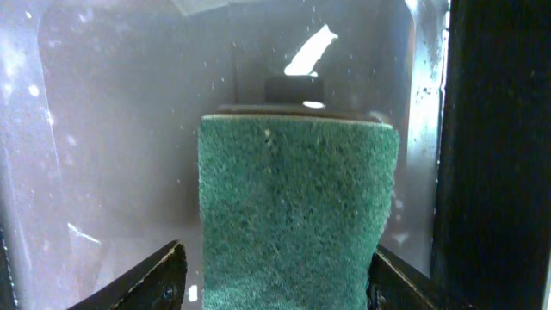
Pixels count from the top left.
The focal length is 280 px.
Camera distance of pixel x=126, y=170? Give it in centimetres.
~10.8 centimetres
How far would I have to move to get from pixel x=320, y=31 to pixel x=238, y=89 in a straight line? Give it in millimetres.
~36 millimetres
